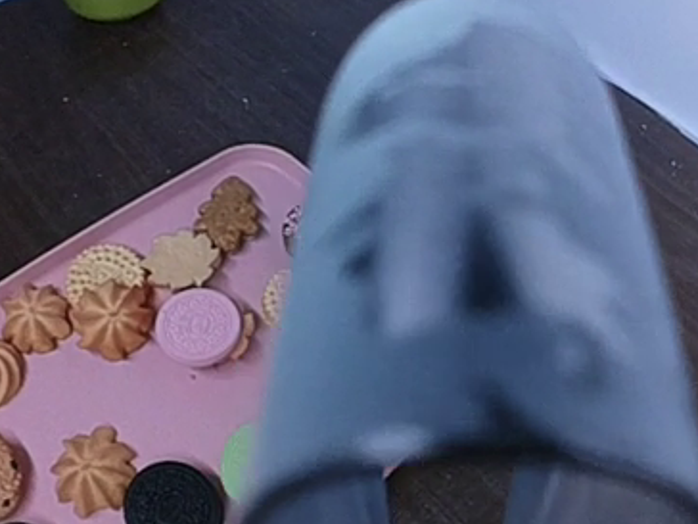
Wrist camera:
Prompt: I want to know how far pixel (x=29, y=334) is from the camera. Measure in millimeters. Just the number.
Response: 324

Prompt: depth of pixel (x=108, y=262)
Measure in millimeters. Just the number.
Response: 355

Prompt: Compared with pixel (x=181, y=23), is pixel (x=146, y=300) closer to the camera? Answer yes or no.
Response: Yes.

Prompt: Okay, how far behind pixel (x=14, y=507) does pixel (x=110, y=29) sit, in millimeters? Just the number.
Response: 246

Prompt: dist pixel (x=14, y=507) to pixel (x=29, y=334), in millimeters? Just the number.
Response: 95

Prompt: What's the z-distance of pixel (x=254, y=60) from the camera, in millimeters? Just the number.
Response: 507

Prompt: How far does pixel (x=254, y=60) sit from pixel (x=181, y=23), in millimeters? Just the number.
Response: 87

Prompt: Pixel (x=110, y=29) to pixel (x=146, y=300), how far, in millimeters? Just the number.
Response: 292

